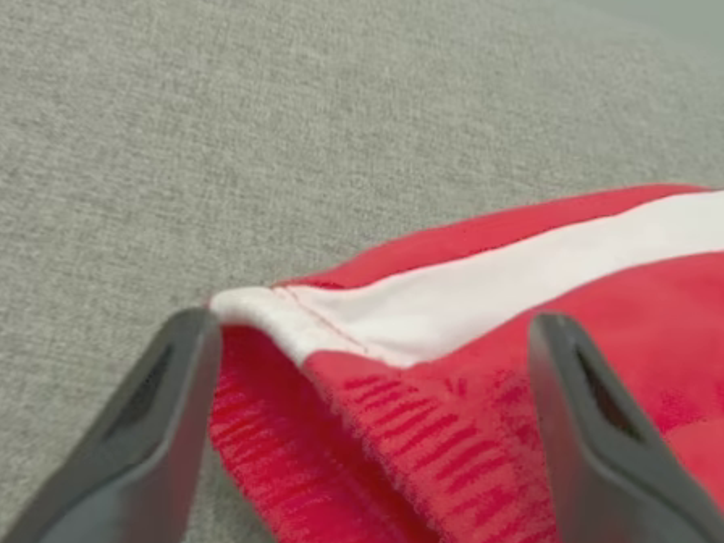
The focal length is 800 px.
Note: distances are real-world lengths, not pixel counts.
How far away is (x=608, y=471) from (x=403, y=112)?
155 millimetres

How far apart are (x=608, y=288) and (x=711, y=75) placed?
0.641 feet

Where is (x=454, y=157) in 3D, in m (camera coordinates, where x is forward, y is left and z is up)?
(0.212, -0.025, 0.030)

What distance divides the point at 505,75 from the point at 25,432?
0.18 meters

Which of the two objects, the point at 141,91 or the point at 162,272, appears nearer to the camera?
the point at 162,272

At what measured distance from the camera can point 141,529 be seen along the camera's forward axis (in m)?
0.08

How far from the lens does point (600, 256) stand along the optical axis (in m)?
0.17

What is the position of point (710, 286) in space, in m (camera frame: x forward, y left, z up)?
(0.174, -0.077, -0.003)

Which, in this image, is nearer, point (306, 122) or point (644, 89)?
point (306, 122)

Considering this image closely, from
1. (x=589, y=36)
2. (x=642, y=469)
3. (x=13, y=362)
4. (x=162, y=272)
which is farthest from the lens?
(x=589, y=36)

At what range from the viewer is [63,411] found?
132 millimetres

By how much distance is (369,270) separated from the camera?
159 millimetres

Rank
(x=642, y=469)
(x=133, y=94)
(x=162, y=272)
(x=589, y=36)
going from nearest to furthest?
(x=642, y=469) < (x=162, y=272) < (x=133, y=94) < (x=589, y=36)

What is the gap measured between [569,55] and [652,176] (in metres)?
0.07

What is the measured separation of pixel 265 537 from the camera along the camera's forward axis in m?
0.13

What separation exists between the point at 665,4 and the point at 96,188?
63.4 centimetres

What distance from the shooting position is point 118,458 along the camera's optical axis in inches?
3.04

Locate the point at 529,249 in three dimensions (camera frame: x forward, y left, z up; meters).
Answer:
(0.171, -0.036, 0.005)

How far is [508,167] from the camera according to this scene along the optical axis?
216 mm

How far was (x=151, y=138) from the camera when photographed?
18.1 cm

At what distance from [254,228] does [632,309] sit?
0.266 ft

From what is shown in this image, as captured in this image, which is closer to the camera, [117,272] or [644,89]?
[117,272]

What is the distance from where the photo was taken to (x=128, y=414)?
8.5 centimetres
